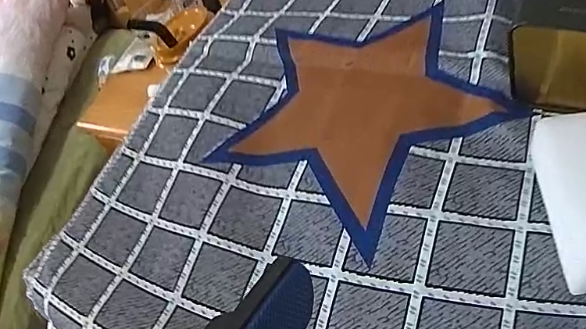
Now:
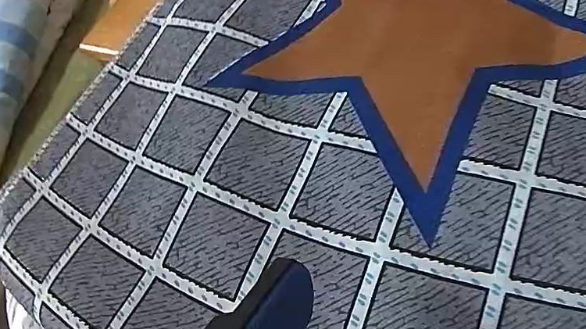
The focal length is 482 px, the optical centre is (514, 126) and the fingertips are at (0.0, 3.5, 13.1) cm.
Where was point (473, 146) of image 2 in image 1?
[397, 194]
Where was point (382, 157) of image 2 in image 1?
[334, 207]
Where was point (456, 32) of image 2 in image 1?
[386, 106]
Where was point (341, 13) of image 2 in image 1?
[299, 98]
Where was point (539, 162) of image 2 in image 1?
[445, 202]
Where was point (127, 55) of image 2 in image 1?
[135, 140]
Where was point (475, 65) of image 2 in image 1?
[400, 132]
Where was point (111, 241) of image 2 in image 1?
[140, 283]
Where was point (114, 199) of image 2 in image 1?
[139, 252]
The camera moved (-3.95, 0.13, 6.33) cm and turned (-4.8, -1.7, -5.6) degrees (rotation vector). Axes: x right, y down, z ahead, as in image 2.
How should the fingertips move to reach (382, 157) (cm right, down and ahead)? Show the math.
In image 1: (334, 207)
Lens distortion: too large to triangulate
Depth by eye ~ 18.0 cm
Right of the camera ~ -5.1 cm
Down from the camera ~ 1.2 cm
Offset = (right, down, depth) - fingertips = (-5.1, 1.2, 18.0) - (0.0, 3.5, 13.1) = (-5.1, -2.3, 4.9) cm
Is that point where the fingertips would close? no
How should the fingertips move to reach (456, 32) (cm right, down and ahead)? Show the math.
In image 1: (386, 106)
Lens distortion: too large to triangulate
Depth by eye ~ 21.9 cm
Right of the camera = (x - centre x) * depth / focal length = (456 - 514) * 21.9 / 482 = -2.6 cm
Down from the camera = (y - centre y) * depth / focal length = (32 - 126) * 21.9 / 482 = -4.3 cm
Offset = (right, down, depth) - fingertips = (-2.6, -4.3, 21.9) - (0.0, 3.5, 13.1) = (-2.6, -7.8, 8.8) cm
Is that point where the fingertips would close? no
